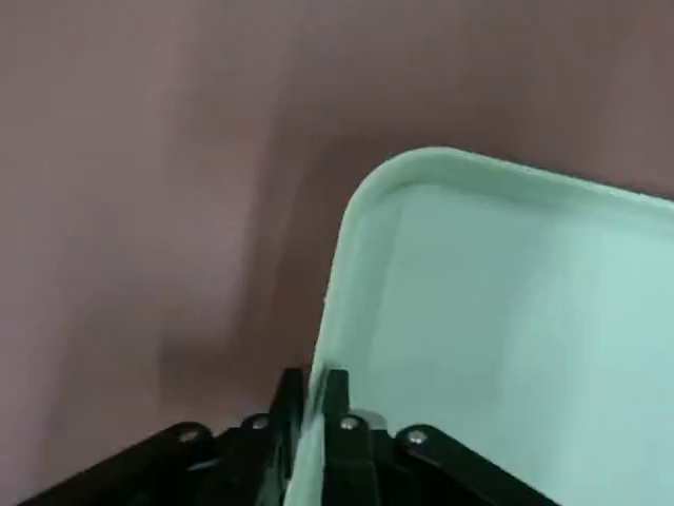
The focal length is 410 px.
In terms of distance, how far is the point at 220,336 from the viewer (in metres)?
0.151

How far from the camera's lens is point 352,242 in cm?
14.7

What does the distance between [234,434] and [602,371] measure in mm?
138

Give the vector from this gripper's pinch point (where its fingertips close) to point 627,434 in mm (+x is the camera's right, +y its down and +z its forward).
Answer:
(121, 18, 3)

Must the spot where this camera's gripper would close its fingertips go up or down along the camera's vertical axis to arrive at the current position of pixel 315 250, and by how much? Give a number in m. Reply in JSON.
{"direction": "up", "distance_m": 0.054}

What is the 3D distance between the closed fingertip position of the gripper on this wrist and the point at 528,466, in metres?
0.087

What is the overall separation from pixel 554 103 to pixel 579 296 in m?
0.074

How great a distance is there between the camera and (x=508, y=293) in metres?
0.152

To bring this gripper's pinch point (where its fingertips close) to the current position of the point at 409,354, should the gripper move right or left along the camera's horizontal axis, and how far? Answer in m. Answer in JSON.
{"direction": "right", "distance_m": 0.034}

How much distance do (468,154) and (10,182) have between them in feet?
0.521

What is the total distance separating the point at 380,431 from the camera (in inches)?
4.55

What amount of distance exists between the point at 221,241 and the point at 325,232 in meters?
0.038

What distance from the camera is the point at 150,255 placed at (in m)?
0.146

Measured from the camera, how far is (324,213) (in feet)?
0.490

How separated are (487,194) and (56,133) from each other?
0.503ft

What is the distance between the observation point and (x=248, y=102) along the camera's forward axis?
14.4 centimetres

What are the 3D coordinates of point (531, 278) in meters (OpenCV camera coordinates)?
(0.072, 0.007, 0.152)

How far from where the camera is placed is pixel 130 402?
150mm

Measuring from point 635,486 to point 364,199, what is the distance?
15.5 centimetres

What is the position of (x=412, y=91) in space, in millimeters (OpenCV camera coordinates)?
(27, -61, 149)

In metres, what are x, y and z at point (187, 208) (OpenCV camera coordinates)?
(-0.054, -0.018, 0.146)

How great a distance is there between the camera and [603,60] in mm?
154
